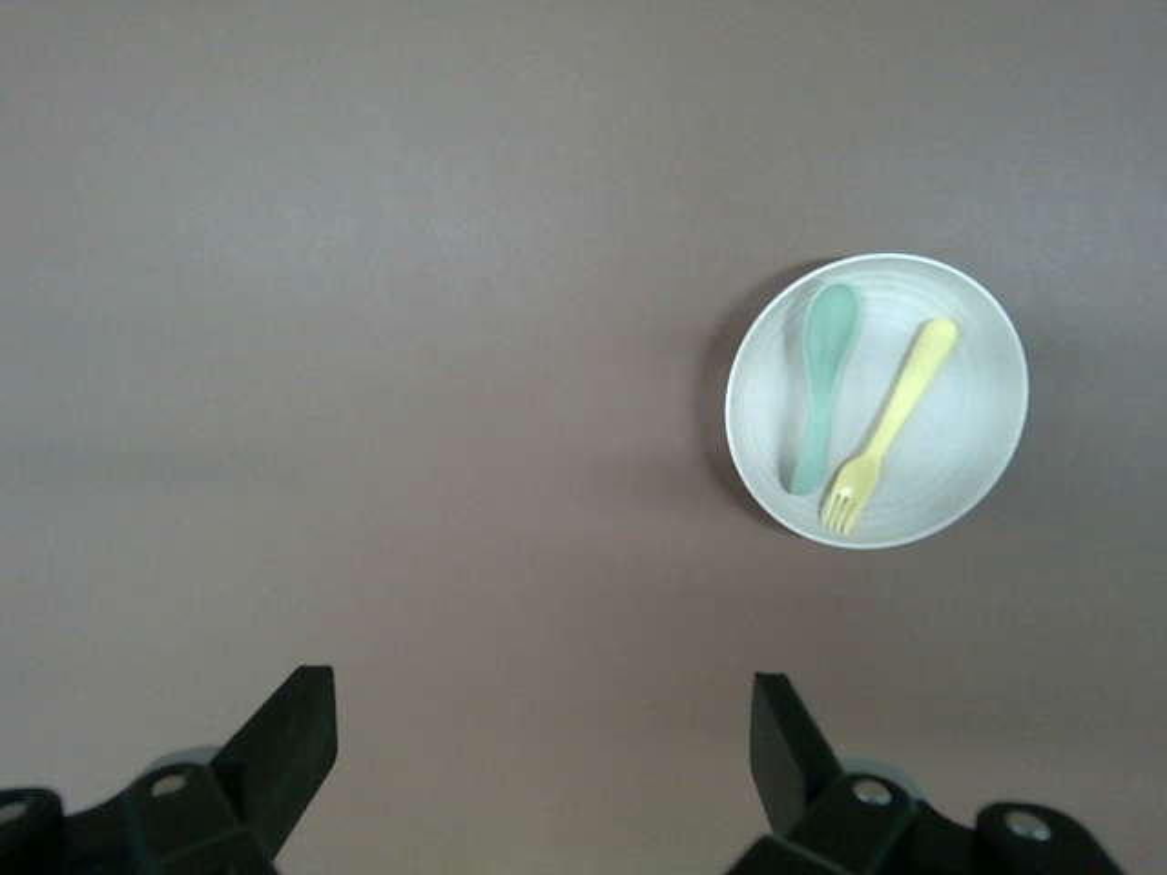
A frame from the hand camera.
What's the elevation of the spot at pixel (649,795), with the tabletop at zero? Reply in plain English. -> Its height is 0.0 centimeters.
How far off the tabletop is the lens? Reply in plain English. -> The camera is at 49.3 centimeters.
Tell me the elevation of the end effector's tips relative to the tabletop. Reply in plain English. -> I'd estimate 34.7 centimeters.
